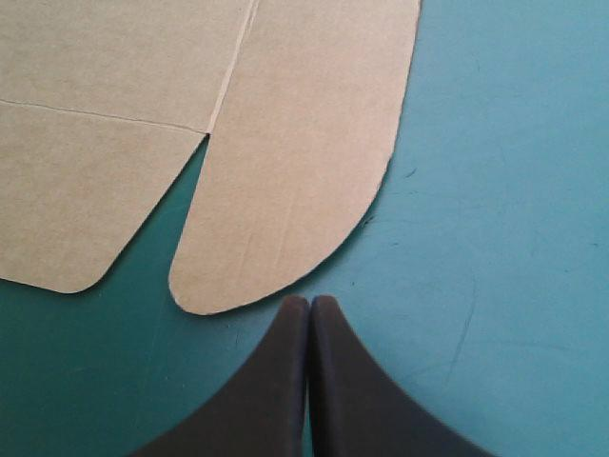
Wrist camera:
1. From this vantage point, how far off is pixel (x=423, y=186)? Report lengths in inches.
9.1 in
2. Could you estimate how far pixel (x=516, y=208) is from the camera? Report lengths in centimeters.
22.2 cm
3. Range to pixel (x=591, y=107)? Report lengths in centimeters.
23.7 cm
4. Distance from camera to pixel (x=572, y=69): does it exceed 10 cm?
yes
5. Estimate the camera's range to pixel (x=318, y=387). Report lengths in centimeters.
9.0 cm
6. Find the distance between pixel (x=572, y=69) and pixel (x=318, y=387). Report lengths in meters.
0.232 m
